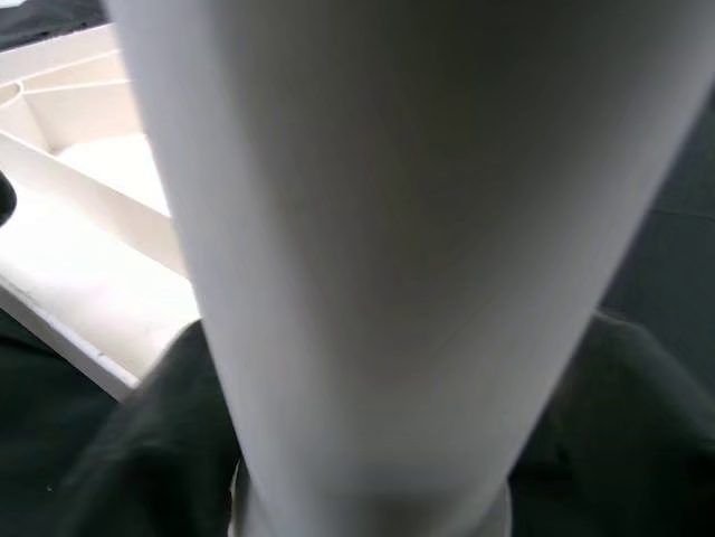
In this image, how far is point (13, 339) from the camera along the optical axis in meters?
0.151

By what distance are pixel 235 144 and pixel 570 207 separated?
0.108ft

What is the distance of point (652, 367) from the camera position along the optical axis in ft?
0.212

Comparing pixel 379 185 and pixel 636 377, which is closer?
pixel 379 185

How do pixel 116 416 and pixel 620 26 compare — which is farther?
pixel 116 416

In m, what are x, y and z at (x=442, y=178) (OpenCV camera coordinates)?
(0.008, -0.008, 0.040)

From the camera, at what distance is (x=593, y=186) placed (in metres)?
0.045

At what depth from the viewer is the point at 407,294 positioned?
1.83 inches

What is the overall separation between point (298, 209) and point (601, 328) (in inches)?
2.14

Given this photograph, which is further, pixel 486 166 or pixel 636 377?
pixel 636 377

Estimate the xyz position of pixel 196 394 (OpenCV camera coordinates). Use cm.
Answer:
(-2.2, 1.8, 6.1)

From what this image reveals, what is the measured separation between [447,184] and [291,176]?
14 mm

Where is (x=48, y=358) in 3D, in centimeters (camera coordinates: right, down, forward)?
(-10.1, 3.1, 14.8)

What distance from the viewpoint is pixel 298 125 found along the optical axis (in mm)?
39

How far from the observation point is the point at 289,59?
1.50 inches

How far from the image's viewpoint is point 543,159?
0.041m

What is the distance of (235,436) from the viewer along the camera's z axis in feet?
0.206

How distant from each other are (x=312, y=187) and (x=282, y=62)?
0.011 meters

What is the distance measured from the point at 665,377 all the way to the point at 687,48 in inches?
1.74

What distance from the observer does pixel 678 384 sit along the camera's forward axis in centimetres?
6.3
